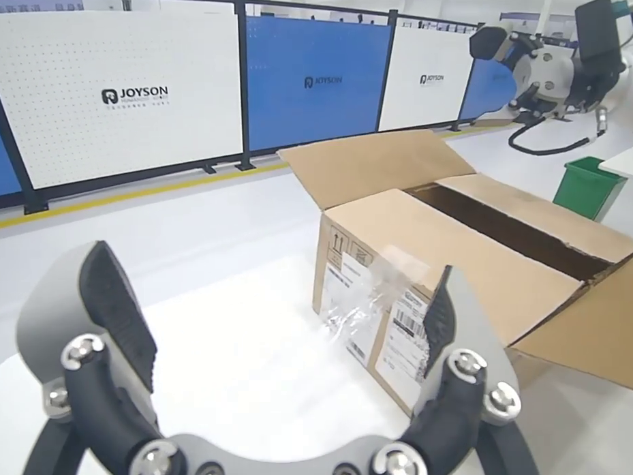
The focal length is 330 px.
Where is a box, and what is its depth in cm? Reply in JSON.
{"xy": [568, 290], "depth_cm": 25.7}
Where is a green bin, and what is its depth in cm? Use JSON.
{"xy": [587, 190], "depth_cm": 158.8}
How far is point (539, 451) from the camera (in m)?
0.317
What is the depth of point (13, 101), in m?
1.743
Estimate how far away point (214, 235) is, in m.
1.844
